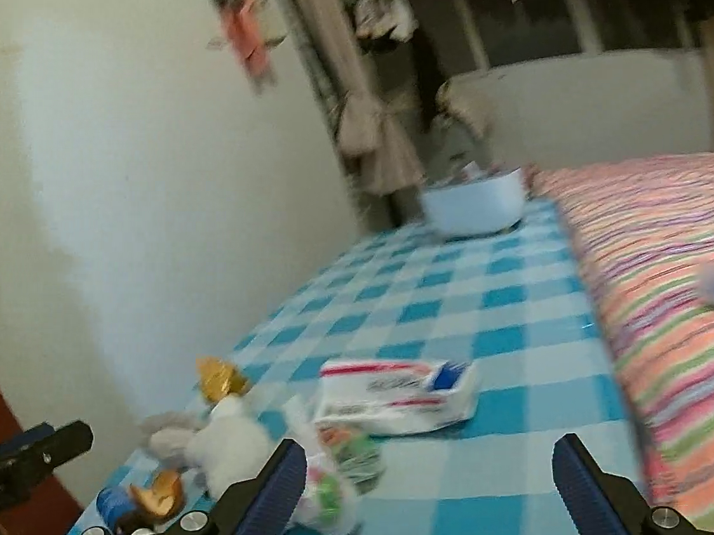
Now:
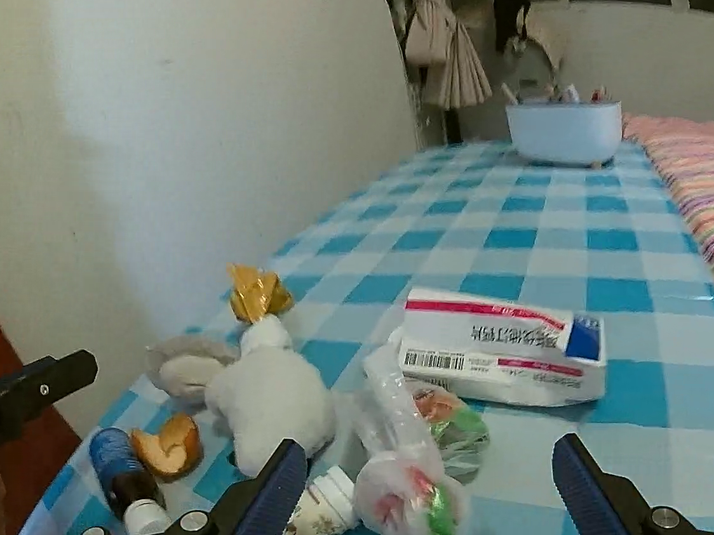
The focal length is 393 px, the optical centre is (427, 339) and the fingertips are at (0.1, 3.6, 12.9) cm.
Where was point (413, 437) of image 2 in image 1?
[314, 452]
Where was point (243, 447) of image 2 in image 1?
[215, 488]
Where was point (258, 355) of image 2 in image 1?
[222, 421]
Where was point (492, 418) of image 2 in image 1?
[391, 445]
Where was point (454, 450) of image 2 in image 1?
[350, 464]
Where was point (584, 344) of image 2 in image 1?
[445, 380]
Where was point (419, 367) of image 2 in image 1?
[335, 415]
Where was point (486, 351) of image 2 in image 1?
[381, 398]
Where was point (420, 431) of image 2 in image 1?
[318, 448]
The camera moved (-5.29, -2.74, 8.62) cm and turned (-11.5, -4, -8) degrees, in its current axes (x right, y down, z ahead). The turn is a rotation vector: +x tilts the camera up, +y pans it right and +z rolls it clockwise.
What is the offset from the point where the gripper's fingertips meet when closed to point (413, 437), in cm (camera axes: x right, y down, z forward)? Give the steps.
In image 1: (314, 452)
Lens distortion: small
Corrected for the turn = (314, 452) rotated by (11.5, 4, 8) degrees = (338, 355)
Parallax in y = 355 - 437 = -82 px
Pixels from centre = 355 - 339 = 16 px
Depth = (focal length × move down - pixels from centre × move ahead) / parallax = (393 × (-2.74) - 16 × 8.62) / (-82) = (-1076.82 - 137.92) / (-82) = -1214.74 / (-82) = 14.8 cm
Right of the camera = (x - centre x) × depth / focal length = (413 - 427) × 14.8 / 393 = -0.5 cm
Down from the camera = (y - centre y) × depth / focal length = (437 - 339) × 14.8 / 393 = 3.7 cm
Offset = (right, down, depth) - fingertips = (-0.5, 3.7, 14.8) - (0.1, 3.6, 12.9) = (-0.6, 0.1, 1.9) cm
If I closed now, would that point be between the fingertips? no
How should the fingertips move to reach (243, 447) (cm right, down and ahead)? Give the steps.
In image 1: (215, 488)
Lens distortion: too large to triangulate
Depth ≈ 19.8 cm
Right of the camera ≈ -10.3 cm
Down from the camera ≈ 6.1 cm
Offset = (right, down, depth) - fingertips = (-10.3, 6.1, 19.8) - (0.1, 3.6, 12.9) = (-10.4, 2.5, 6.9) cm
If I closed now, would that point be between the fingertips? no
